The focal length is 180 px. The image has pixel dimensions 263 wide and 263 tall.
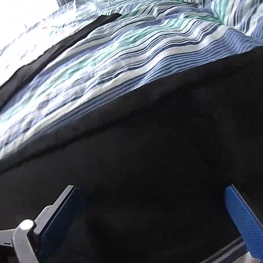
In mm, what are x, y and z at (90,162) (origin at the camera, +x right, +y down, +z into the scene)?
(-31, 23, 128)

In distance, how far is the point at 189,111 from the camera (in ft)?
0.416

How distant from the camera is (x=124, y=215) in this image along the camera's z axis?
106 millimetres

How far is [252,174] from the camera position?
0.321 ft

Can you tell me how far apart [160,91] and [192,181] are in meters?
0.072

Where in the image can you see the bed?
(177, 34)

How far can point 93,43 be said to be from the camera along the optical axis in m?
0.293

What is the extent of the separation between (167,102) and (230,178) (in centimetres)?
7.3

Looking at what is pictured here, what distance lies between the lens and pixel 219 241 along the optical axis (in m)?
0.085

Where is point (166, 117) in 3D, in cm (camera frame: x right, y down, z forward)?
(2.6, -1.1, 12.9)

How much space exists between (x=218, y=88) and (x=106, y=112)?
9.3 cm

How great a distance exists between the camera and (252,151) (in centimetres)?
10.3

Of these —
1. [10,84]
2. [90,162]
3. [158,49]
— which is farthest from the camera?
[10,84]

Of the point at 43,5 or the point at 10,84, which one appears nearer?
the point at 10,84

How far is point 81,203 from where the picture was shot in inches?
4.37

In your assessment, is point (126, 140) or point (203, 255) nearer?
point (203, 255)

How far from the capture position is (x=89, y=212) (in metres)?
0.111

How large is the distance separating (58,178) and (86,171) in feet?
0.090
